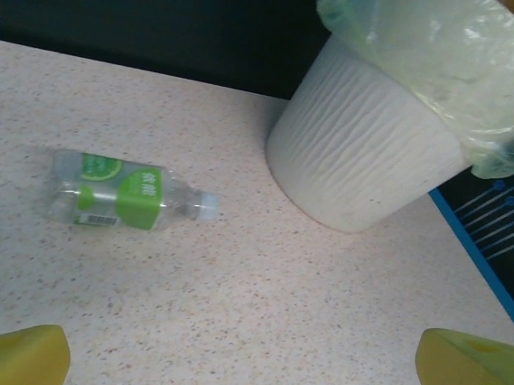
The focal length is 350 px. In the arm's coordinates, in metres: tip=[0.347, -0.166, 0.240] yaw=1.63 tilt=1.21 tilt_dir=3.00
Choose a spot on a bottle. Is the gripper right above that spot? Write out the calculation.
Bottle: pixel (97, 190)
Going straight down, the gripper lands: below the image
Error right in the image ≈ -0.054 m
Error up in the image ≈ 0.173 m
Image right, in the arm's axes = (cos(yaw), sin(yaw)) = (cos(1.63), sin(1.63)) = (-0.059, 0.998)
Image up, in the arm's axes = (-sin(yaw), cos(yaw)) = (-0.998, -0.059)
Move = error right · image right + error up · image up = -0.054 · (-0.059, 0.998) + 0.173 · (-0.998, -0.059) = (-0.169, -0.064) m
Goal = tip + move = (0.347, -0.166) + (-0.169, -0.064) = (0.178, -0.230) m
Distance to move = √((-0.169)² + (-0.064)²) = 0.181 m
Lined up (within 0.02 m)? 0.181 ≥ 0.02, so no
